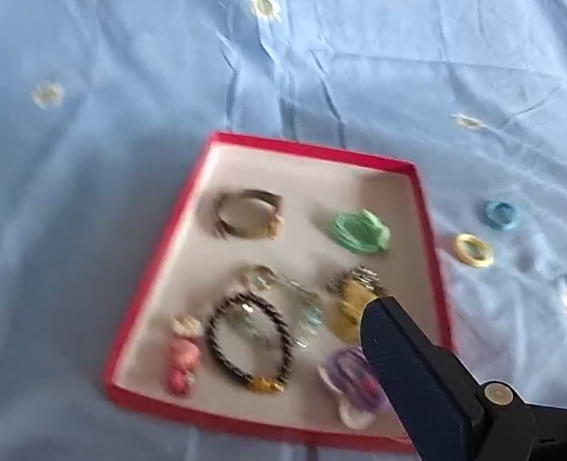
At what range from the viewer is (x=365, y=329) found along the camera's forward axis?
118 millimetres

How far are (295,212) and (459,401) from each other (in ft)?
1.07

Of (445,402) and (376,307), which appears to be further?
(376,307)

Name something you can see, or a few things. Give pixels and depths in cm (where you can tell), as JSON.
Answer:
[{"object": "green hair tie", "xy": [359, 229]}, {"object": "red-rimmed tray", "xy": [430, 246], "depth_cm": 35.2}, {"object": "black beaded bracelet", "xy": [249, 339]}, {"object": "blue daisy bedsheet", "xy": [54, 26], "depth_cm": 52.1}]

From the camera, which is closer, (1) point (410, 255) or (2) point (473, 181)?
(1) point (410, 255)

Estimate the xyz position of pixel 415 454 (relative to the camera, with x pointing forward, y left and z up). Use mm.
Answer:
(238, -88, -137)

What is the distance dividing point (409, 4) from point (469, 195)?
0.33m

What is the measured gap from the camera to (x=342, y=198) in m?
0.42

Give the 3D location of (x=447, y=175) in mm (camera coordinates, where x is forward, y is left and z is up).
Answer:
(468, -187, 55)

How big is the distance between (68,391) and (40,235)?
0.554 feet

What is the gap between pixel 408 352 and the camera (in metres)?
0.10

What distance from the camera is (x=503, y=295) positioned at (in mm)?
344

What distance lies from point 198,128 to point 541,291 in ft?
1.39

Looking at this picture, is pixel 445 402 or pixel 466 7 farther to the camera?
pixel 466 7

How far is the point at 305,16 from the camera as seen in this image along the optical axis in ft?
1.87

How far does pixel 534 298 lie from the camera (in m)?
0.34

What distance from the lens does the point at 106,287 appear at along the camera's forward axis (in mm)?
317

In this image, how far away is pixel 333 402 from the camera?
0.861ft
